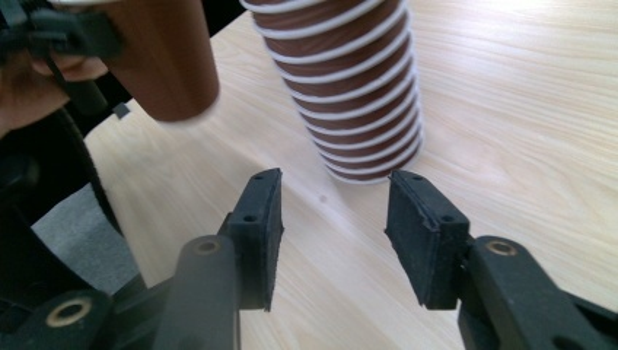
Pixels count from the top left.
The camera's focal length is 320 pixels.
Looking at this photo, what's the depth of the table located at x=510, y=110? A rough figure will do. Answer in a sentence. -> The table located at x=510, y=110 sits 24 cm from the camera.
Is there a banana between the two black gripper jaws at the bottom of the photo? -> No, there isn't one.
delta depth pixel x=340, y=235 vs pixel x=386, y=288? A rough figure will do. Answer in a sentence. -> The additional distance from the camera to pixel x=340, y=235, beyond pixel x=386, y=288, is 3 cm.
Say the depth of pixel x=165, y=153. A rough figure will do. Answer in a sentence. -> From where the picture was taken, pixel x=165, y=153 is about 37 cm away.
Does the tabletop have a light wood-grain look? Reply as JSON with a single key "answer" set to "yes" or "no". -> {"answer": "yes"}
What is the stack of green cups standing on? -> The stacked cups are brown with white rims, not green, and they are on a table.
